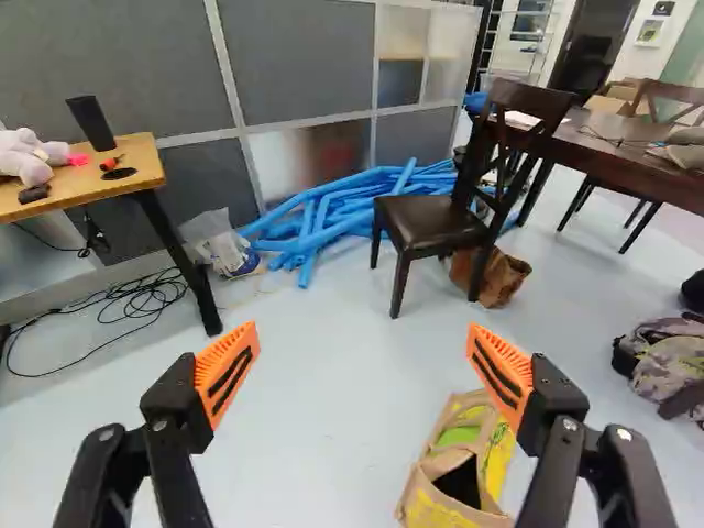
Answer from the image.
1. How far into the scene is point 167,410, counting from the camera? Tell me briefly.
Depth: 0.11 m.
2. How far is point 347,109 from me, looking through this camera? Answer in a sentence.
Its depth is about 1.56 m.
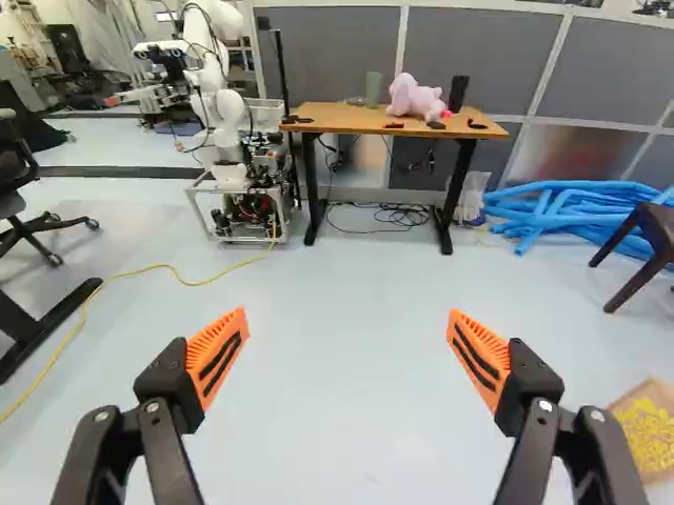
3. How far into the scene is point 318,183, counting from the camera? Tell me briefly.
Depth: 1.93 m.
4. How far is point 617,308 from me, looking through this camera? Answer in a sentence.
Its depth is about 1.24 m.
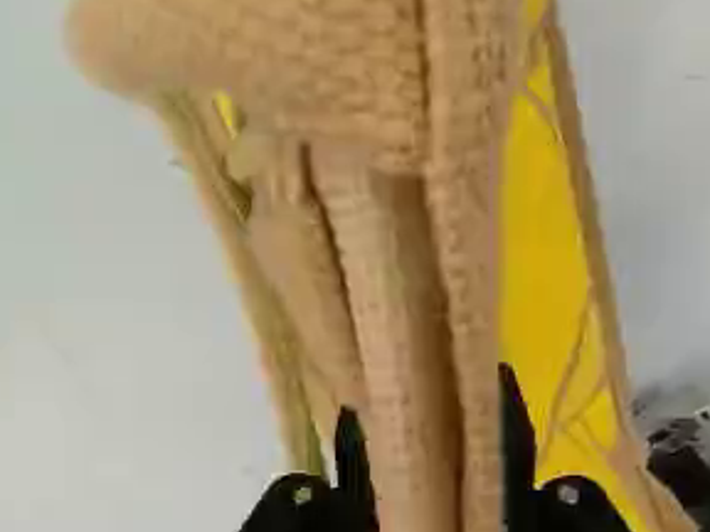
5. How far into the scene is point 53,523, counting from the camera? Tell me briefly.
Depth: 0.88 m.
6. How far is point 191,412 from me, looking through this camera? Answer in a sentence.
Its depth is about 0.81 m.
